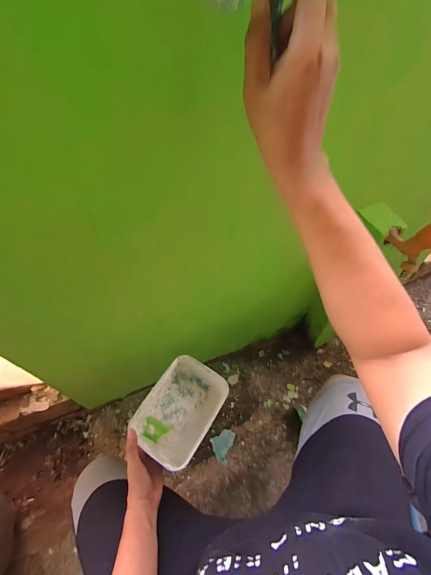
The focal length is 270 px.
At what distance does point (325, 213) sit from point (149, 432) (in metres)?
0.570

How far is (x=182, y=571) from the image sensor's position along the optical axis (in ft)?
1.464

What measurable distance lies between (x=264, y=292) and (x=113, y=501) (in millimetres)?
574

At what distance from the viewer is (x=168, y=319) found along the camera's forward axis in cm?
63.6

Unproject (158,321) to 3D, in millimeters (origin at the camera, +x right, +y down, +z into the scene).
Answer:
(-132, 79, 633)

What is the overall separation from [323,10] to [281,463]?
95.1cm

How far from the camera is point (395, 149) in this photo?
0.518 metres

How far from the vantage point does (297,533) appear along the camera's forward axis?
1.107 ft

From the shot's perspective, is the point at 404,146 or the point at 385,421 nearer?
the point at 385,421

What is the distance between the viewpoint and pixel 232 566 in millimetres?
335

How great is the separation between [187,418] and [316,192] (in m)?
0.551

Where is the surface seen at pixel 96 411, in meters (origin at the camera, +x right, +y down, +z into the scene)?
(-0.382, 0.400, 0.878)

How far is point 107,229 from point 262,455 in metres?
0.784

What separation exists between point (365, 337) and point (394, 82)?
1.270 ft

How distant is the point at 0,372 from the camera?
0.661 m

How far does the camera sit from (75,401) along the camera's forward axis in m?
0.789

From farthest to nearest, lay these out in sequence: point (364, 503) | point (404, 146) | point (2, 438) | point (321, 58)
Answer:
point (2, 438) > point (404, 146) > point (364, 503) > point (321, 58)

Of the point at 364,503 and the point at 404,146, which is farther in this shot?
the point at 404,146

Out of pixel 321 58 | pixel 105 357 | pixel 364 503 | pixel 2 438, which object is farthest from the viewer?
pixel 2 438

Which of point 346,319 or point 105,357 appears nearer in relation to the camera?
point 346,319

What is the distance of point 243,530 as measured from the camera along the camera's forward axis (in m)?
0.406

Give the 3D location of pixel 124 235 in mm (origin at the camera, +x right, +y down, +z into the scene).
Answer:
(-136, -79, 411)

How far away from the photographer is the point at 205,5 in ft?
0.853
